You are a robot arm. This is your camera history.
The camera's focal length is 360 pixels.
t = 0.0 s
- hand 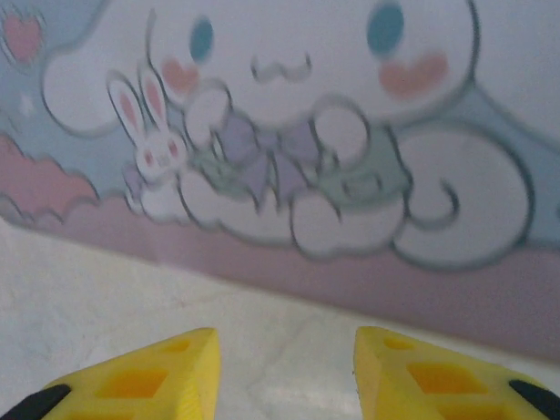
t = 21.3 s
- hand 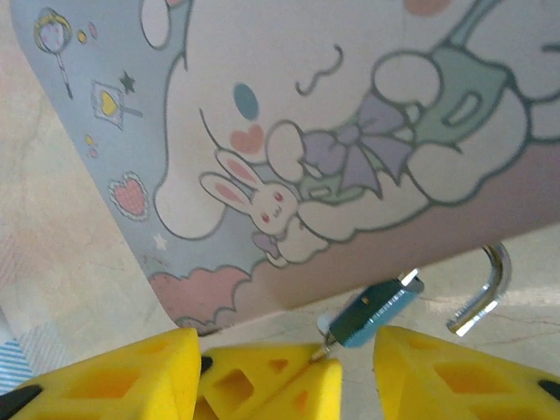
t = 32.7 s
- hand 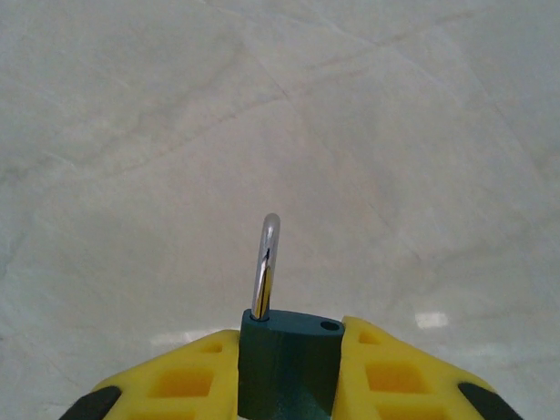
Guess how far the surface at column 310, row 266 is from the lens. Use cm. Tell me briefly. 15.7 cm or so.
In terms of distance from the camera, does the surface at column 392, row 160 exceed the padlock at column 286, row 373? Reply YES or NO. YES
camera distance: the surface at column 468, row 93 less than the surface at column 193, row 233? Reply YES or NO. YES
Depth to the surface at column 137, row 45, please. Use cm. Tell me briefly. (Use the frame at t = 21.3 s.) I'd say 8.8 cm.
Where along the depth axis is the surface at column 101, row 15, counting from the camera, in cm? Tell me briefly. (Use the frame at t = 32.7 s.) About 14.1 cm.
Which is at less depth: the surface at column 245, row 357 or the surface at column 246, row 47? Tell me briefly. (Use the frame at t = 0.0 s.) The closer one is the surface at column 246, row 47.
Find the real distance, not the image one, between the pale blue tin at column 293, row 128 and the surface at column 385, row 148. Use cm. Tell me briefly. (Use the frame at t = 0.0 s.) I'd say 1.6 cm.
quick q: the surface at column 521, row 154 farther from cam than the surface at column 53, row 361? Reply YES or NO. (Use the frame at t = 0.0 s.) NO
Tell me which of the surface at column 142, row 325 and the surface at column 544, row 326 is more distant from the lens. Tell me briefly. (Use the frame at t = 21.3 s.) Looks like the surface at column 142, row 325.
